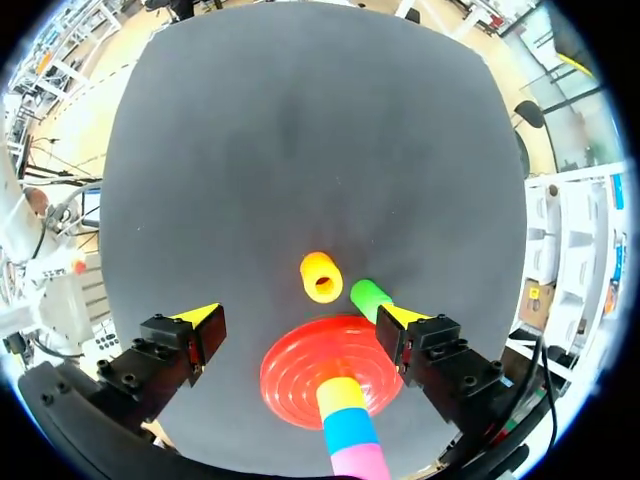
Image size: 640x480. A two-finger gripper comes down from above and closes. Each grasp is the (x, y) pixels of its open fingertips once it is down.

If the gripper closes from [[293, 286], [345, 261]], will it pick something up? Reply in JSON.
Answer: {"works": true}

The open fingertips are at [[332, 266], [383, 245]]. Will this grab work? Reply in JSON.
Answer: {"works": false, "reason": "finger_hits_object"}

